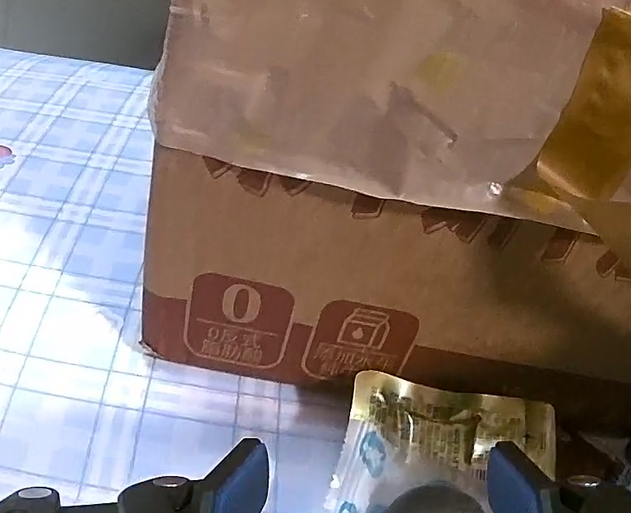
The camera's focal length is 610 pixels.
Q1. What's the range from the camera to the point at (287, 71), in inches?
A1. Looks like 6.1 in.

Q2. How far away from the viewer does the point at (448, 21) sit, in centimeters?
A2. 14.4 cm from the camera.

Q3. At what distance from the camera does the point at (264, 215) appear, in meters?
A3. Somewhere near 0.186 m.

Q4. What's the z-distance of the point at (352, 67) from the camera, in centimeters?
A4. The depth is 15.4 cm.

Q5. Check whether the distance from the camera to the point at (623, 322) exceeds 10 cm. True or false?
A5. True

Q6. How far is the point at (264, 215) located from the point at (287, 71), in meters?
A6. It's about 0.048 m.

